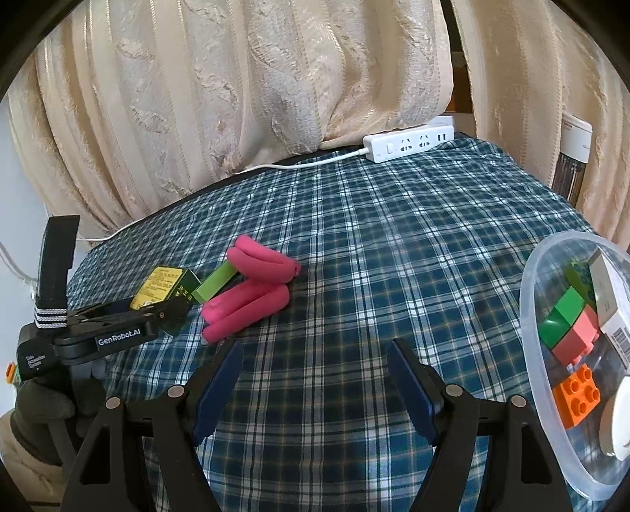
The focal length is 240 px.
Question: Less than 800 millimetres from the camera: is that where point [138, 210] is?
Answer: yep

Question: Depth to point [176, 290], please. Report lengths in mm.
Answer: About 204 millimetres.

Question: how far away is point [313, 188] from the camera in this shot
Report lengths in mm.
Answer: 343 millimetres or so.

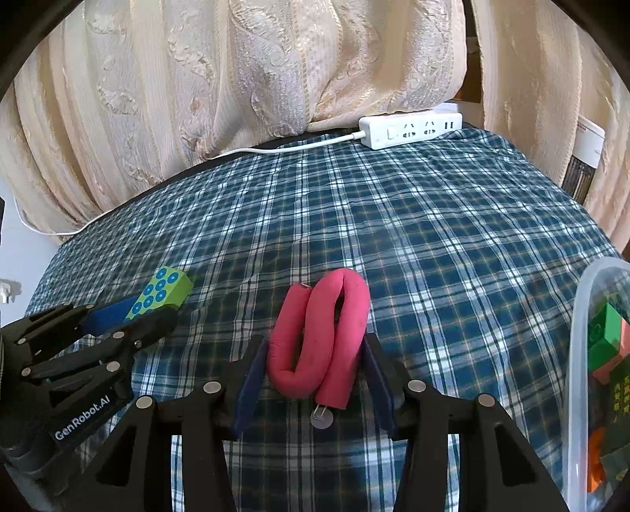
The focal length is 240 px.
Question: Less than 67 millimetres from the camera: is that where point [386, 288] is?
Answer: nope

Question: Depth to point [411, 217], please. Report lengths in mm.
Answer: About 188 millimetres.

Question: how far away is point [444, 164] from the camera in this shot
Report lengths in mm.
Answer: 243 millimetres or so.

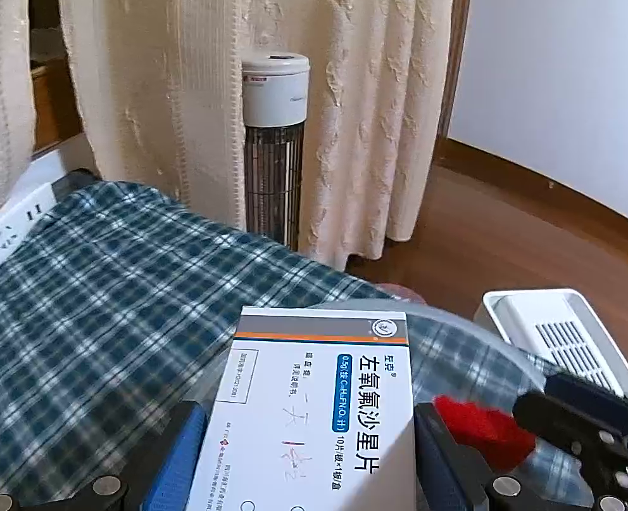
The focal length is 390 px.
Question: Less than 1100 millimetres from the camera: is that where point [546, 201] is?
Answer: nope

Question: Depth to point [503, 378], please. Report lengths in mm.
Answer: About 232 millimetres.

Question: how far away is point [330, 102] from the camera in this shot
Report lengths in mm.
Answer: 756 millimetres or so.

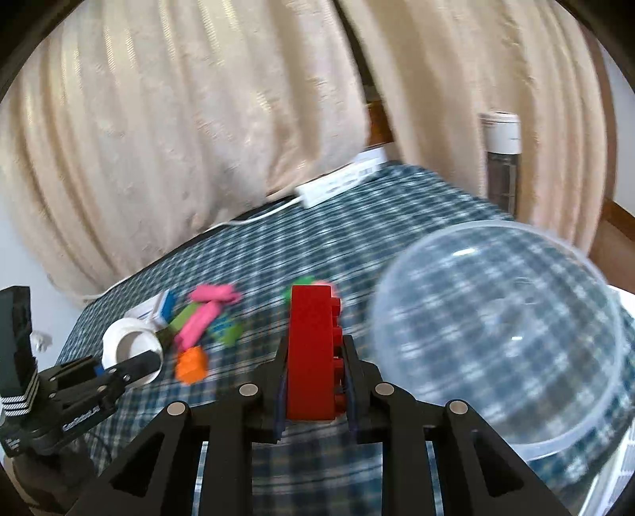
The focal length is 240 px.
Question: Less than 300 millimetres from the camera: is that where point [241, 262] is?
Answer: nope

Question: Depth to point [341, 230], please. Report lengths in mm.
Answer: About 355 millimetres.

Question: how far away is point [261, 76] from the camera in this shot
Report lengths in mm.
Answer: 379 millimetres or so.

